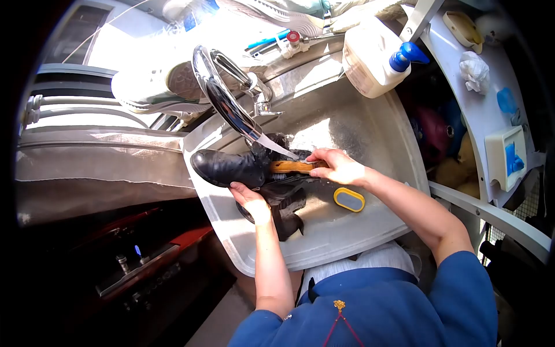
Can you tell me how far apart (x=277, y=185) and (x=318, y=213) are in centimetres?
34.1

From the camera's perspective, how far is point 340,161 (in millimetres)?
339

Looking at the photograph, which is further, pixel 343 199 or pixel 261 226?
pixel 343 199

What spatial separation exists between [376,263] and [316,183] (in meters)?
0.348

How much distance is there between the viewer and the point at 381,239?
17.55 inches

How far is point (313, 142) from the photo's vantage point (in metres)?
0.642

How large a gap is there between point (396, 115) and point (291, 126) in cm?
36.8

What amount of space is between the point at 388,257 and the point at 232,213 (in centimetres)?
55.7

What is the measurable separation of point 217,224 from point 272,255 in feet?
0.866

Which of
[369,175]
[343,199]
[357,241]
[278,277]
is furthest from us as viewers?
[343,199]

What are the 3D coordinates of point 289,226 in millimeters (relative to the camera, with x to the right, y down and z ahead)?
(7, 160, 626)

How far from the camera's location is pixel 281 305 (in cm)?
32.2

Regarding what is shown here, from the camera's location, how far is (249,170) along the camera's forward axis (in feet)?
1.234

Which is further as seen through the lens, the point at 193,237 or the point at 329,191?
the point at 329,191

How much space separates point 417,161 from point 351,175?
0.779 feet

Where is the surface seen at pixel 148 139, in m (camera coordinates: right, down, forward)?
(-0.413, -0.126, 0.400)

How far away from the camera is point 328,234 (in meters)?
0.585

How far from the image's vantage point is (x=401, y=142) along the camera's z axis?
1.357 feet

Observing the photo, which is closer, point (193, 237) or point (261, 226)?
point (261, 226)

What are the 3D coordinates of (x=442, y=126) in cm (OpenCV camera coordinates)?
(39.6, -14.1, 30.8)

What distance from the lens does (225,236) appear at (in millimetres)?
562

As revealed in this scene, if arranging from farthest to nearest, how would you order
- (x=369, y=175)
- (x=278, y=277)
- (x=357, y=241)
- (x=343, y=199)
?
(x=343, y=199) → (x=357, y=241) → (x=278, y=277) → (x=369, y=175)

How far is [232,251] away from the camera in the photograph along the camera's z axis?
1.849 ft
